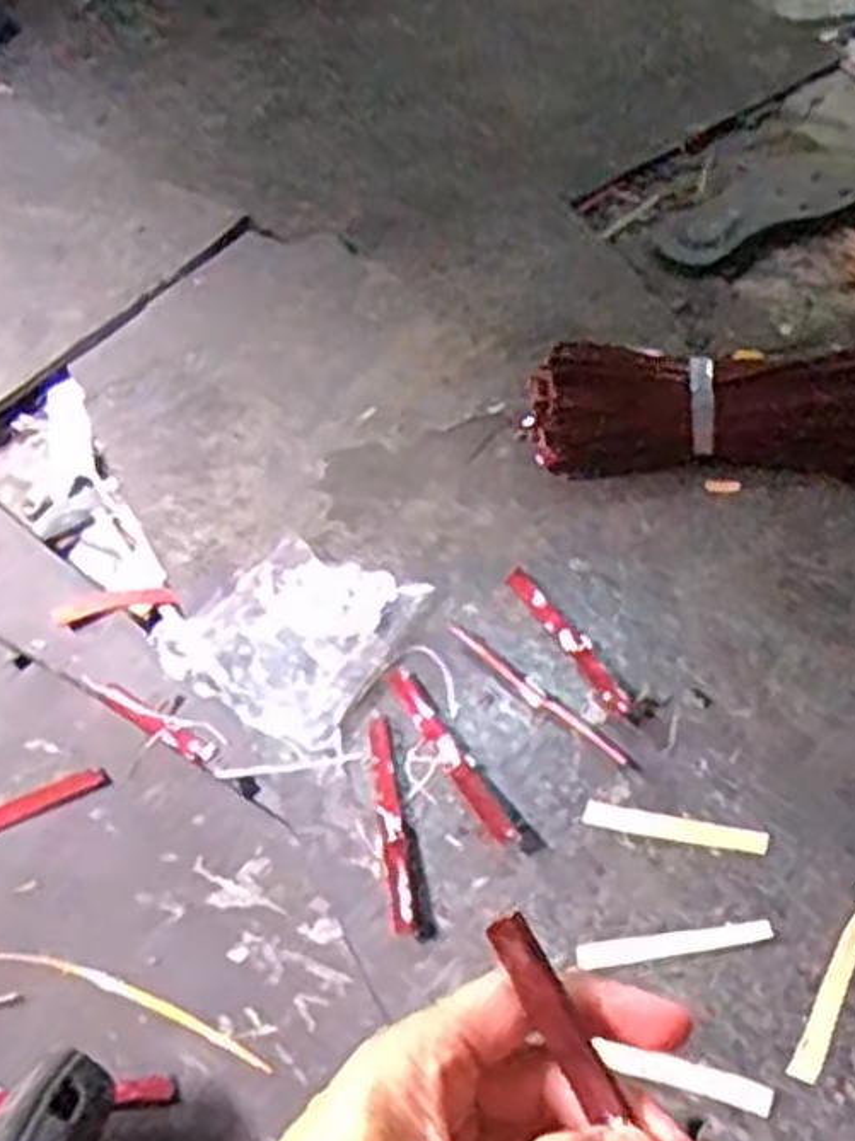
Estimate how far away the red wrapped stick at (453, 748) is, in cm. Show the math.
Edge pixels: (393, 668), (513, 843)
Actual size ≈ 12.3 cm
Size in pixels = sqrt((513 - 393)^2 + (843 - 668)^2) = 212 px
Focal length ≈ 1200 px
Distance from the camera = focal length * actual size / size in pixels = 1200 * 12.3 / 212 = 69.6 cm
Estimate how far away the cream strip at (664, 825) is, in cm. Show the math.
Edge pixels: (582, 812), (769, 846)
Actual size ≈ 10.5 cm
Size in pixels = sqrt((769 - 582)^2 + (846 - 812)^2) = 190 px
Distance from the camera = focal length * actual size / size in pixels = 1200 * 10.5 / 190 = 66.3 cm
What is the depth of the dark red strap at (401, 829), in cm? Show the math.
Edge pixels: (374, 717), (420, 941)
Actual size ≈ 12.8 cm
Size in pixels = sqrt((420 - 374)^2 + (941 - 717)^2) = 229 px
Distance from the camera = focal length * actual size / size in pixels = 1200 * 12.8 / 229 = 67.1 cm
